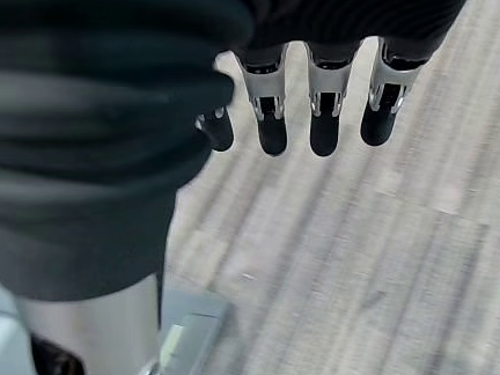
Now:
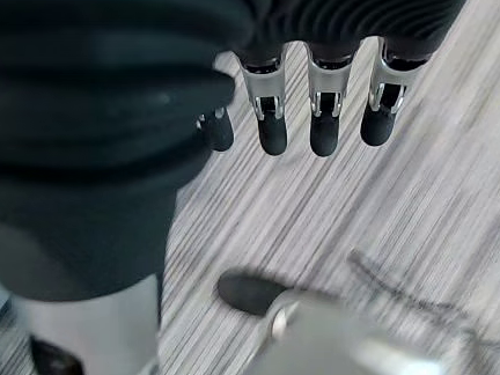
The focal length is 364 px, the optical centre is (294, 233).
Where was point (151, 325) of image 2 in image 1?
on the gripper
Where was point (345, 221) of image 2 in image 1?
[432, 356]
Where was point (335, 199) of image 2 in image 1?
[418, 335]
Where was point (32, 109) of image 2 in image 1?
on the gripper
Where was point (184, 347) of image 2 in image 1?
out of view
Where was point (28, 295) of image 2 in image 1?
on the gripper
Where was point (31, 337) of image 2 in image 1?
on the gripper
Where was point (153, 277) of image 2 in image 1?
on the gripper
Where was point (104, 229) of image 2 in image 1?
on the gripper
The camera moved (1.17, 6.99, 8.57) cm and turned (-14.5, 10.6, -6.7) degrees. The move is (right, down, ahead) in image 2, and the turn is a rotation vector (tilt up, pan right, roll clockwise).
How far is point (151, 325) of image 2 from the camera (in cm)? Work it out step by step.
Same point in image 1: it moves with the camera, so can't triangulate
Estimated depth: about 7.1 cm
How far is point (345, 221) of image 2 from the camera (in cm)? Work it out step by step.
Same point in image 1: (432, 356)
Lens distortion: small
Without the rotation = (432, 356) rotated by (14.5, -10.6, 6.7) degrees = (346, 266)
Shift in y = 266 - 221 = 45 px
Pixels from centre = 266 - 233 = 33 px
Depth = (focal length * move down - pixels from centre * move ahead) / shift = (364 * 6.99 - 33 * 8.57) / 45 = (2544.36 - 282.81) / 45 = 2261.55 / 45 = 50.3 cm
